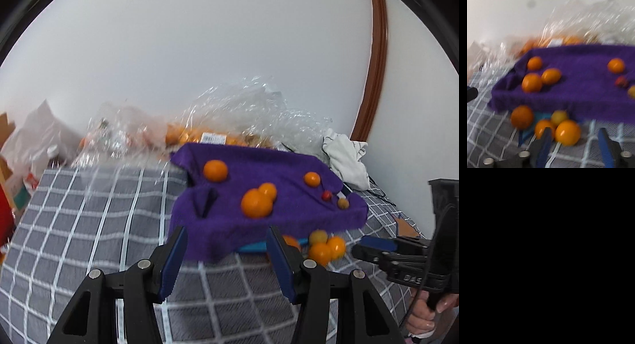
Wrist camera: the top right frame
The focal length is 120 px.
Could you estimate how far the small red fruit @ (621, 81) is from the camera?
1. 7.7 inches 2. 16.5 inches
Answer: 1
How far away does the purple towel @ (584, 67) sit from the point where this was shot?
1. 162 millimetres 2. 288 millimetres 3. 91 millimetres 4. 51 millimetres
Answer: 2
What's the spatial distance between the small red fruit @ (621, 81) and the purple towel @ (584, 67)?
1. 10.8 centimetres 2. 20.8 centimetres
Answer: 1
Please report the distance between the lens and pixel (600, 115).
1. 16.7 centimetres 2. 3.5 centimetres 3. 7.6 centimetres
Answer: 1
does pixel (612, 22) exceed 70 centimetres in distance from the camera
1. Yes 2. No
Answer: 2
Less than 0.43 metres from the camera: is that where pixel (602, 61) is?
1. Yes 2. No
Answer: 1
